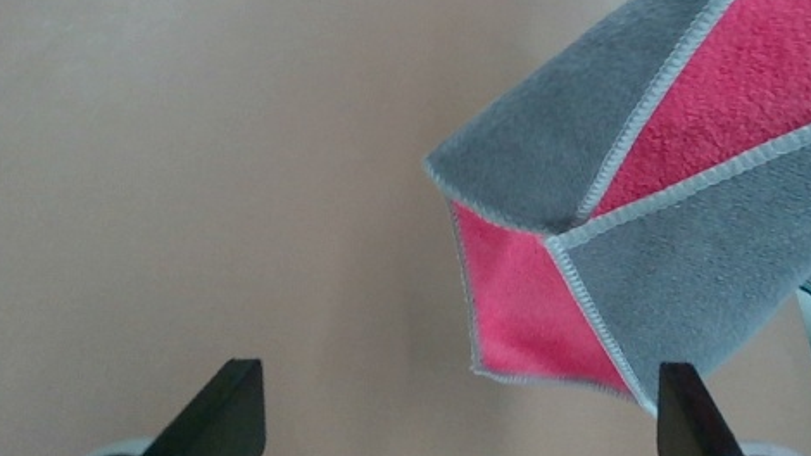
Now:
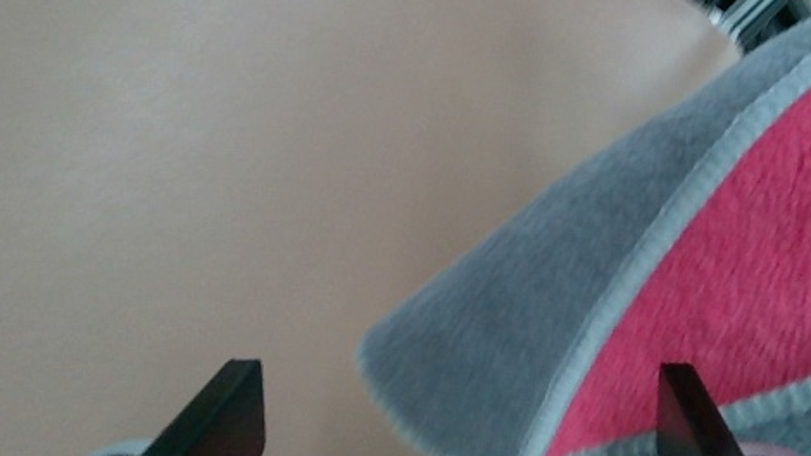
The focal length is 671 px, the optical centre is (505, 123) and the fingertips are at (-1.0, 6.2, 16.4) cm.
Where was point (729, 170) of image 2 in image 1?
[719, 18]
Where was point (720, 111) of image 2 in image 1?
out of view
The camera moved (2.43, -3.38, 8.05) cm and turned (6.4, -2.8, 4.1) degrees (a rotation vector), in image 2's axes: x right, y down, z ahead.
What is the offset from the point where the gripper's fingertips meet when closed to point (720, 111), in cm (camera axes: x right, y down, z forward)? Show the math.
Match in image 1: out of view, so can't triangulate
Depth by eye ≈ 17.5 cm
Right of the camera = (x − centre x) × depth ÷ focal length = (720 − 505) × 17.5 ÷ 671 = 5.6 cm
Down from the camera = (y − centre y) × depth ÷ focal length = (111 − 123) × 17.5 ÷ 671 = -0.3 cm
From the fingertips = (right, down, depth) − fingertips = (5.6, -0.3, 17.5) − (-1.0, 6.2, 16.4) = (6.6, -6.5, 1.1) cm
Would closing now pinch that exact spot? no
